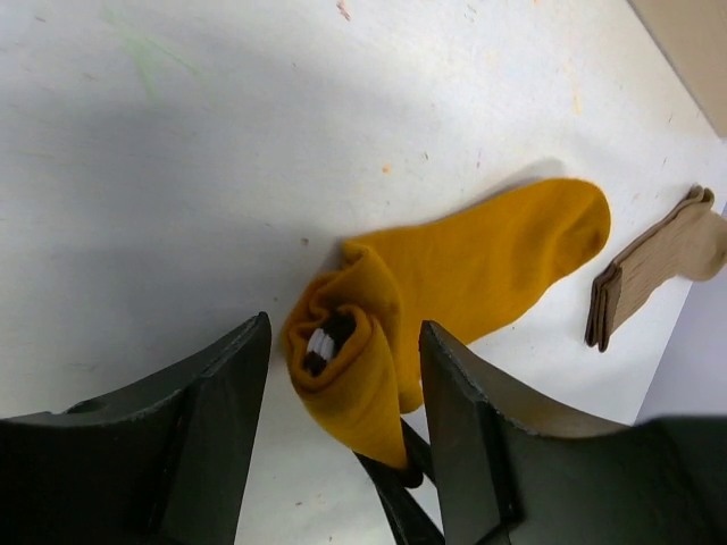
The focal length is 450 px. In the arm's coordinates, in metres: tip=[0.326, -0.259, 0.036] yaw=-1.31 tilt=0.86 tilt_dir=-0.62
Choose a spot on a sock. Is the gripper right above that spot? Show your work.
Sock: pixel (468, 271)
Where the gripper would land: (318, 313)
Error right in the picture ≈ 0.093 m
Error up in the picture ≈ -0.008 m, after correcting for the viewing angle (in raw pixels, the point is above the landing spot)
Picture right, in the arm's axes = (cos(yaw), sin(yaw)) = (cos(-1.31), sin(-1.31)) = (0.258, -0.966)
Picture up, in the arm's axes = (-sin(yaw), cos(yaw)) = (0.966, 0.258)
Move = error right × picture right + error up × picture up = 0.093 × (0.258, -0.966) + (-0.008) × (0.966, 0.258) = (0.016, -0.092) m
New position = tip + move = (0.326, -0.259) + (0.016, -0.092) = (0.342, -0.351) m
Distance to move = √(0.016² + (-0.092)²) = 0.093 m
Lined up (within 0.02 m)? 0.093 ≥ 0.02, so no
